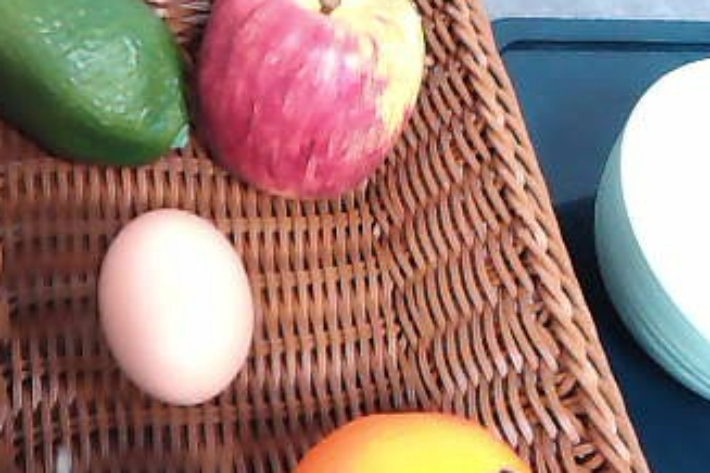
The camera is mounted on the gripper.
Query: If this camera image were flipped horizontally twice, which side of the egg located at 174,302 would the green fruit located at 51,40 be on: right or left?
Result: Left
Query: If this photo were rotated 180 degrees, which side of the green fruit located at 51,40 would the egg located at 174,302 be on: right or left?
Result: Left
